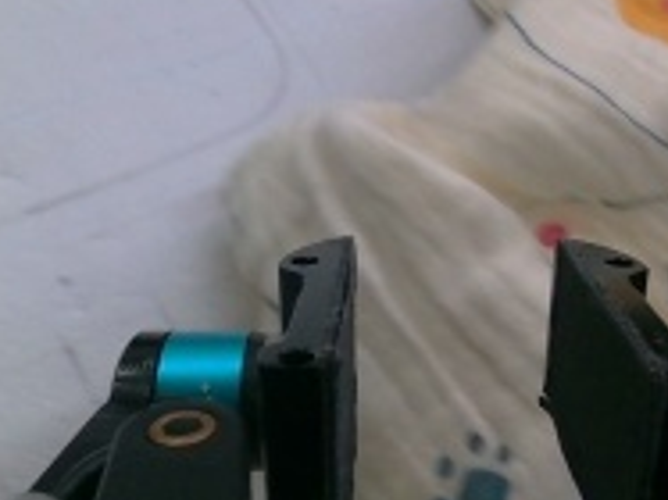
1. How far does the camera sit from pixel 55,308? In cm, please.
roughly 15.4 cm
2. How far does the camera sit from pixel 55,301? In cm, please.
roughly 15.5 cm
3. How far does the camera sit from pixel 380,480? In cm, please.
roughly 11.6 cm
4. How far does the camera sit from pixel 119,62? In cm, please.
roughly 19.3 cm
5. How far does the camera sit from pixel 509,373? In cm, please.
roughly 11.8 cm
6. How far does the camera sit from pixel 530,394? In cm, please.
roughly 11.9 cm
